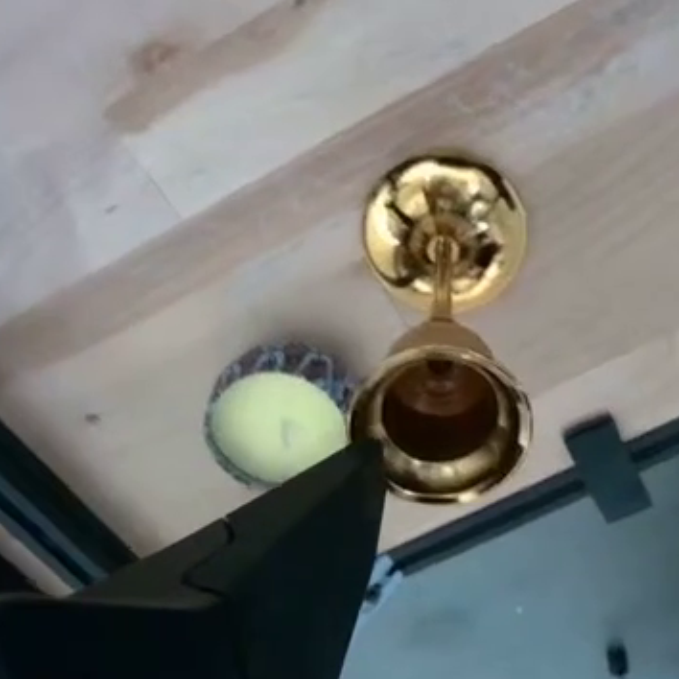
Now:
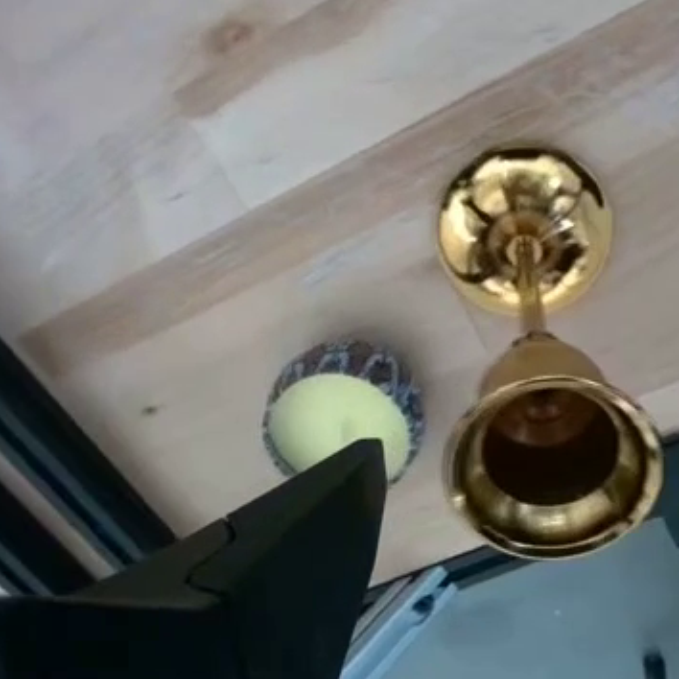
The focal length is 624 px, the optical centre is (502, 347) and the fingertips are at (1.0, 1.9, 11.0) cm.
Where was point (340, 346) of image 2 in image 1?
[275, 346]
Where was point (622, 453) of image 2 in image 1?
[501, 416]
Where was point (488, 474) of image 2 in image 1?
[387, 435]
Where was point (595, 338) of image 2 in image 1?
[518, 330]
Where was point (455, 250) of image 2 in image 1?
[381, 253]
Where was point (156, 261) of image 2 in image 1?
[92, 273]
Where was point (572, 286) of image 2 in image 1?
[493, 280]
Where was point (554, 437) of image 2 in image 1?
[452, 408]
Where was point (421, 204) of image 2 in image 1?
[346, 210]
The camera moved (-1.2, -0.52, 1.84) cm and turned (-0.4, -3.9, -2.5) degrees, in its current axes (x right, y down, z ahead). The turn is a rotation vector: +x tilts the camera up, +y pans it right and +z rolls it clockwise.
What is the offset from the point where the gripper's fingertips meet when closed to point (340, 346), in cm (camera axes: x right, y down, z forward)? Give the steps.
In image 1: (275, 346)
Lens distortion: small
With the camera's turn undone = (275, 346) rotated by (0.4, 3.9, 2.5) degrees = (322, 333)
Parallax in x = 322 − 340 = -18 px
Pixels from centre = 322 − 502 = -180 px
Depth = (focal length × move right − pixels from centre × move ahead) ÷ parallax = (624 × (-1.2) − (-180) × 1.84) ÷ (-18) = (-748.8 − (-331.2)) ÷ (-18) = -417.6 ÷ (-18) = 23.2 cm
Right of the camera = (x − centre x) × depth ÷ focal length = (340 − 502) × 23.2 ÷ 624 = -6.0 cm
Down from the camera = (y − centre y) × depth ÷ focal length = (346 − 347) × 23.2 ÷ 624 = 0.0 cm
From the fingertips = (right, down, depth) − fingertips = (-6.0, 0.0, 23.2) − (1.0, 1.9, 11.0) = (-7.0, -1.9, 12.2) cm
Would the fingertips close on that exact spot? no
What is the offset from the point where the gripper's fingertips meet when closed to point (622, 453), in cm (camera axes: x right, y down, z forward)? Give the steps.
In image 1: (501, 416)
Lens distortion: small
With the camera's turn undone = (501, 416) rotated by (0.4, 3.9, 2.5) degrees = (541, 413)
Parallax in x = 541 − 622 = -81 px
Pixels from centre = 541 − 502 = 39 px
Depth = (focal length × move right − pixels from centre × move ahead) ÷ parallax = (624 × (-1.2) − 39 × 1.84) ÷ (-81) = (-748.8 − 71.76) ÷ (-81) = -820.56 ÷ (-81) = 10.1 cm
Right of the camera = (x − centre x) × depth ÷ focal length = (622 − 502) × 10.1 ÷ 624 = 1.9 cm
Down from the camera = (y − centre y) × depth ÷ focal length = (453 − 347) × 10.1 ÷ 624 = 1.7 cm
From the fingertips = (right, down, depth) − fingertips = (1.9, 1.7, 10.1) − (1.0, 1.9, 11.0) = (0.9, -0.2, -0.9) cm
Would the fingertips close on that exact spot? yes
